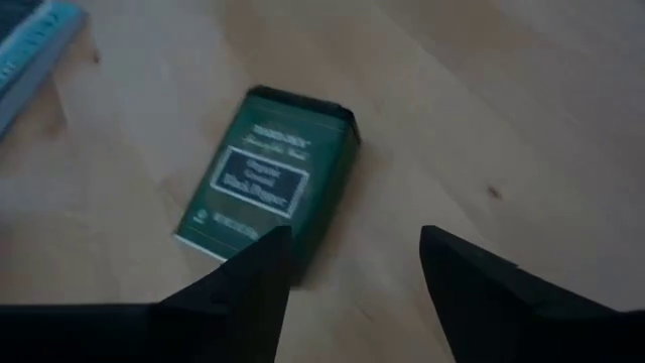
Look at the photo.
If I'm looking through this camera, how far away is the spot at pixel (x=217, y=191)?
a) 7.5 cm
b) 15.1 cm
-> b)
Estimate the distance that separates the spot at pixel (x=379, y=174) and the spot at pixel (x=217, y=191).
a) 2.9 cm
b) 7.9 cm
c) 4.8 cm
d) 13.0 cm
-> b)
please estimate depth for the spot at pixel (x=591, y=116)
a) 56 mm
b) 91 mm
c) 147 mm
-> c)
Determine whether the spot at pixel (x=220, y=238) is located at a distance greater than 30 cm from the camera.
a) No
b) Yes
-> a)
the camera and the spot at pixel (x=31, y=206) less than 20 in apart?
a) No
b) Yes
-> b)
